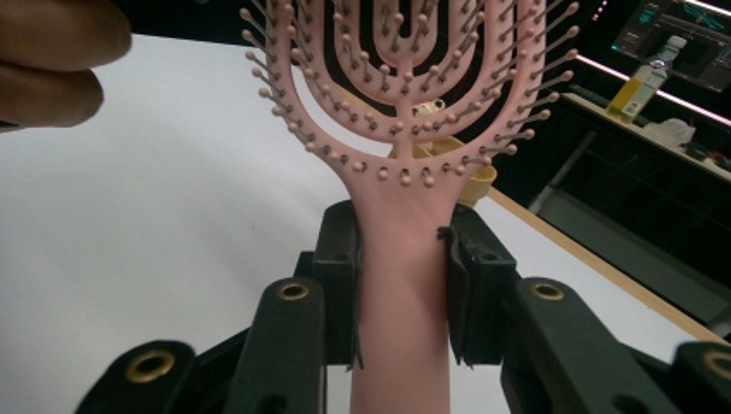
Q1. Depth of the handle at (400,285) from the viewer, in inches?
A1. The camera is 3.4 in from the handle at (400,285).

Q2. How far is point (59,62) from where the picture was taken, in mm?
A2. Approximately 97 mm.

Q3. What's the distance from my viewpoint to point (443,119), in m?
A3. Its depth is about 0.086 m.

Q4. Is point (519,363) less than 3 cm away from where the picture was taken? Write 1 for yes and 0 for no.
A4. 0

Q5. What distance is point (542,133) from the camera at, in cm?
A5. About 154.4 cm from the camera.

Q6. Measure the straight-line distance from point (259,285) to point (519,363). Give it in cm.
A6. My estimate is 16.7 cm.

